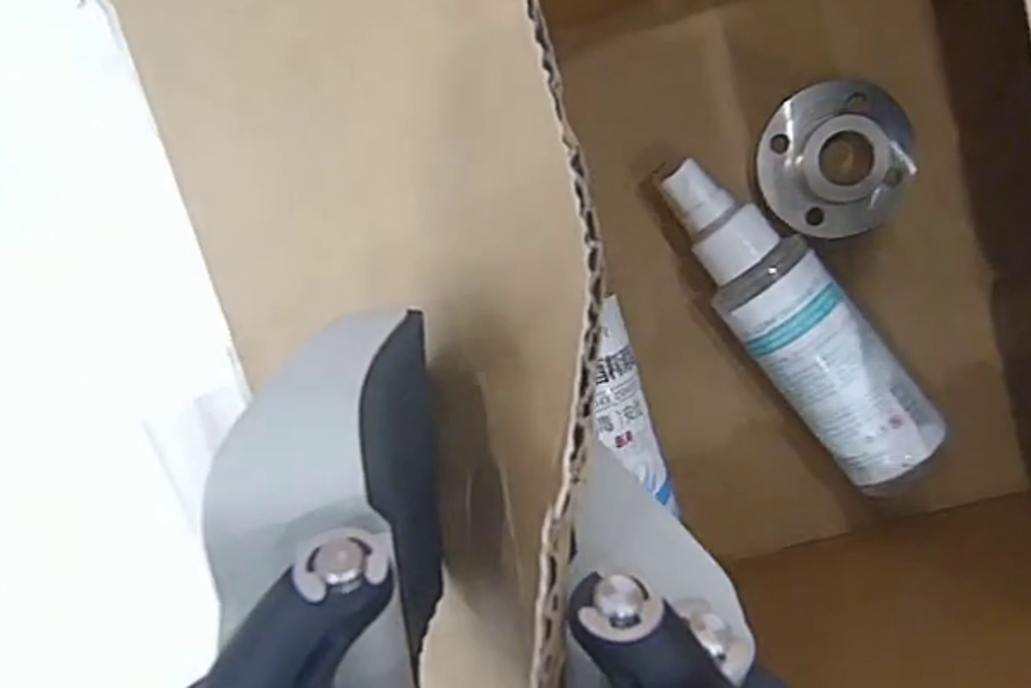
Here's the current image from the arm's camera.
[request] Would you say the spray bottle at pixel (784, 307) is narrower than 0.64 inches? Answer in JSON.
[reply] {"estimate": false}
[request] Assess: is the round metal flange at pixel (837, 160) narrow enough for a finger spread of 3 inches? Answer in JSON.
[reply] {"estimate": true}
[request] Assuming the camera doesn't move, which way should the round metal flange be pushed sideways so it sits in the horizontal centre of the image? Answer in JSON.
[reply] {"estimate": "left"}
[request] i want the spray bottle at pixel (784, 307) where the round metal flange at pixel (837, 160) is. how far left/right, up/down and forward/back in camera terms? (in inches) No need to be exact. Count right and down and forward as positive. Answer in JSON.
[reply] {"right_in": 1, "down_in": -2, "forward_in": 0}
